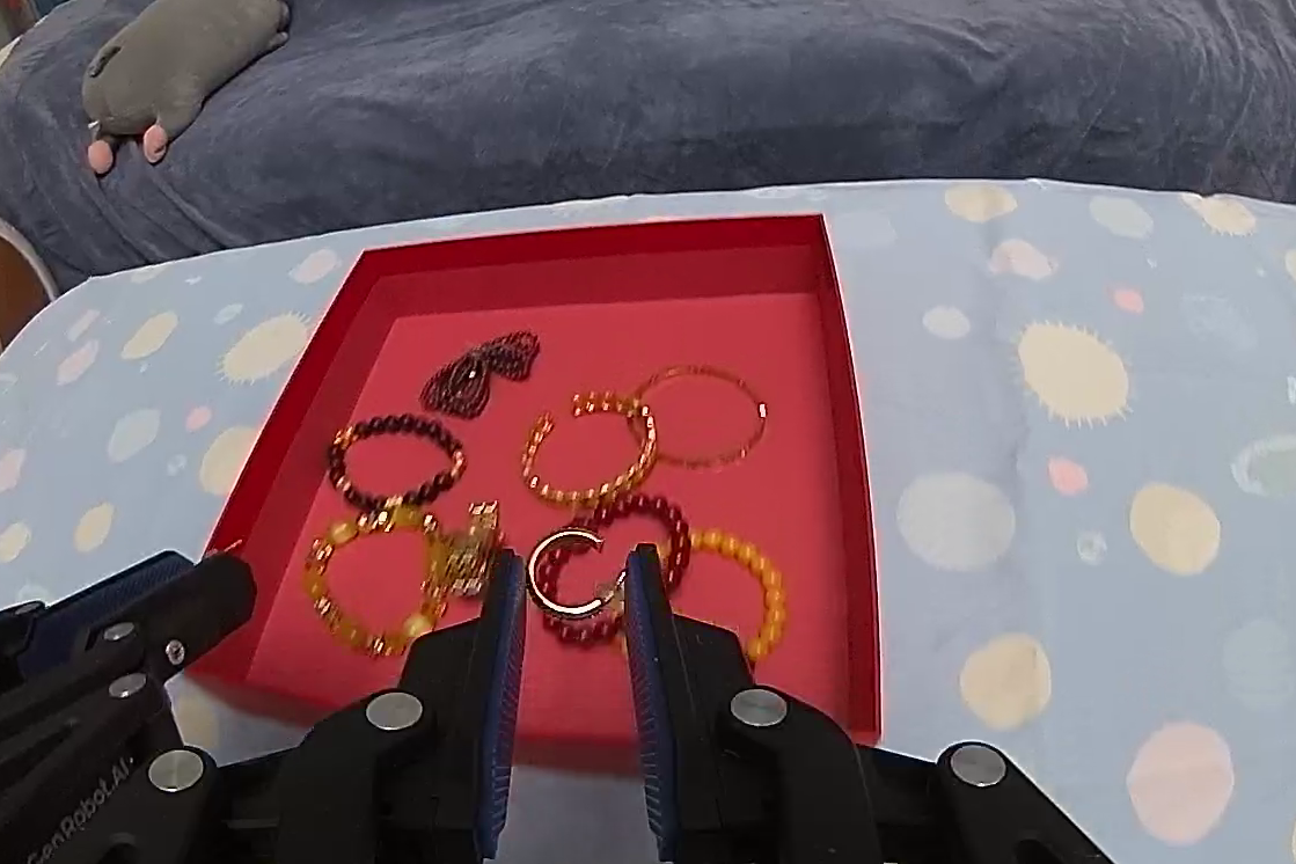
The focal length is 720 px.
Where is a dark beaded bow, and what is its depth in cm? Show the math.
Pixel: (460, 388)
Edge pixels: (434, 411), (533, 335)
Span in the image = √((533 - 434)² + (411 - 335)²) = 125 px
Physical span ≈ 6.1 cm
Depth = focal length × physical span / span in the image = 720 × 6.1 / 125 = 35.1 cm
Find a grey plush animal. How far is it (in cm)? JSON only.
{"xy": [210, 28], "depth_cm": 97.6}
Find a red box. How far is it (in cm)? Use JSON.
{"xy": [621, 305], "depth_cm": 37.0}
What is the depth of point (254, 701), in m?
0.230
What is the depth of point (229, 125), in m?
0.919
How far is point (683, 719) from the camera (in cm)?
8.0
